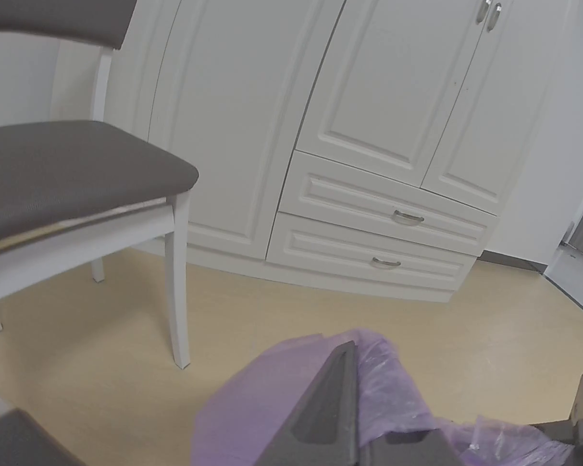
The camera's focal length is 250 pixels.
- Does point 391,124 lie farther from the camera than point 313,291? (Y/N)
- N
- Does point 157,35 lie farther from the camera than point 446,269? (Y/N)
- N
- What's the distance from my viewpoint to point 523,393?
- ~50.7 centimeters
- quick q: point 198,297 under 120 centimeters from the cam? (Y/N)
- Y
